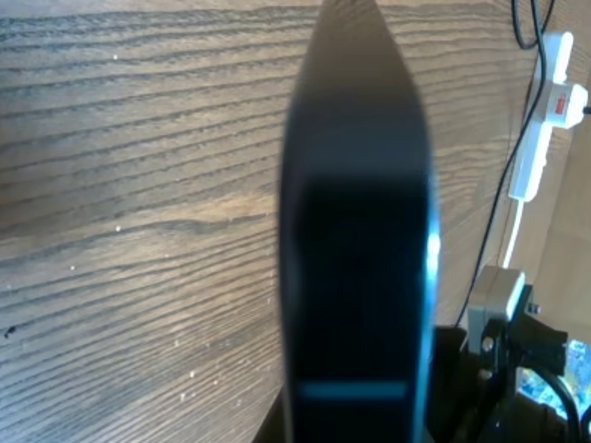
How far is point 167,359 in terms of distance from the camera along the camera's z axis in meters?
0.221

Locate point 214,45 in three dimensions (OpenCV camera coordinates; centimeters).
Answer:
(-3.0, -6.7, 19.0)

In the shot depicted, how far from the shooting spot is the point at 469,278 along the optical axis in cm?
56.4

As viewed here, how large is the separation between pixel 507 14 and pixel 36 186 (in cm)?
41.9

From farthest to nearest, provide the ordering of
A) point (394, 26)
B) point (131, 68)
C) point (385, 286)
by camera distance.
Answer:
point (394, 26) > point (131, 68) > point (385, 286)

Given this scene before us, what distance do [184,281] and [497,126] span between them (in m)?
0.391

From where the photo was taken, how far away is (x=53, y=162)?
0.522 feet

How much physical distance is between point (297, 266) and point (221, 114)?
165 mm

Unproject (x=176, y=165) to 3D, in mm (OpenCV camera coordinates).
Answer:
(-45, -21, 194)

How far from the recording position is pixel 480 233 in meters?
0.547

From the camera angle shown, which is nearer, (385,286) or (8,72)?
(385,286)

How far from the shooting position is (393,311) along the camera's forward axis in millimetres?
48

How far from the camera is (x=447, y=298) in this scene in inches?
20.25

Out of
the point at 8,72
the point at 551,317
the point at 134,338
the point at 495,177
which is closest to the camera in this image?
the point at 8,72

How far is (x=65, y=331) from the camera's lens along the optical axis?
7.08 inches

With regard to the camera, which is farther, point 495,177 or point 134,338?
point 495,177

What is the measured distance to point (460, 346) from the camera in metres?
0.297

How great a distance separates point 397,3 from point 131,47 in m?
0.173

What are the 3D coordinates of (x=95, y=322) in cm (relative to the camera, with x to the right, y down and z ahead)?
(-7.2, 3.6, 18.8)

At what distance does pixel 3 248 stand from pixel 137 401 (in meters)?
0.092

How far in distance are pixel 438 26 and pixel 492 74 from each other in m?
0.138

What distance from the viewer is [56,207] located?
6.45 inches
